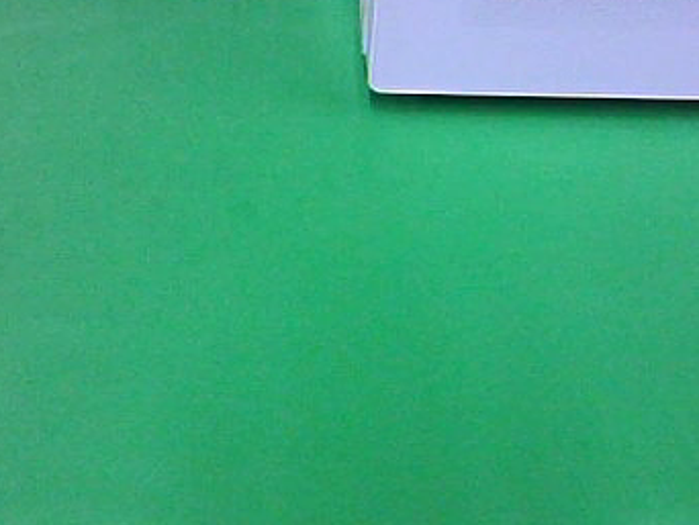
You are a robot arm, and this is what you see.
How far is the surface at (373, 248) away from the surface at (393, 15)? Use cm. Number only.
11.9
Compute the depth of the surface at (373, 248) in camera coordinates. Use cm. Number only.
48.6
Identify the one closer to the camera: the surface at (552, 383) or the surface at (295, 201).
surface at (552, 383)
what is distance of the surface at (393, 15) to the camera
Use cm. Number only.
50.3
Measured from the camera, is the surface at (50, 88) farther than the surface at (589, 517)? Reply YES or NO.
YES
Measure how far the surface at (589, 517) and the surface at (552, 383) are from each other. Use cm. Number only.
6.2
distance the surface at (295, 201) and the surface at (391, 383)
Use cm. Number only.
11.9
